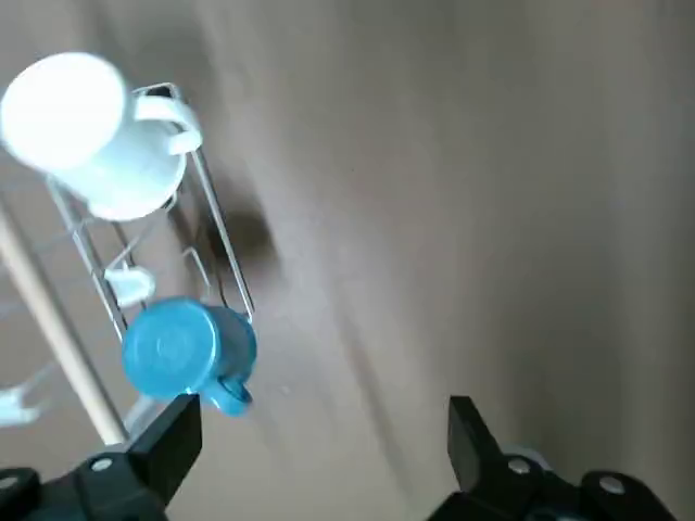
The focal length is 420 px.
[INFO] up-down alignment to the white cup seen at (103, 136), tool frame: Up 4.3 in.
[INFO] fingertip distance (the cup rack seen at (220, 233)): 11.0 in.
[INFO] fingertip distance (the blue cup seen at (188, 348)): 5.7 in.
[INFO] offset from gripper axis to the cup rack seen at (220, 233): Left 4.6 in and up 2.0 in.
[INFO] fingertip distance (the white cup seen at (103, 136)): 6.8 in.
